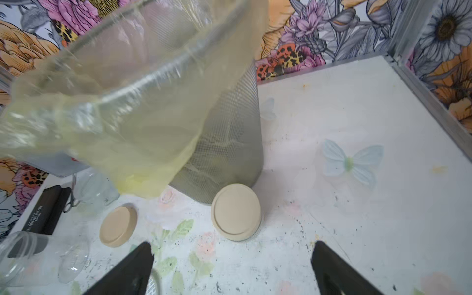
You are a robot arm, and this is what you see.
Input: If the end effector travels 20 centimetres straight along where it's pointed, does it stop short of the tan lid at (236, 214)?
1. Yes 2. No
Output: 2.
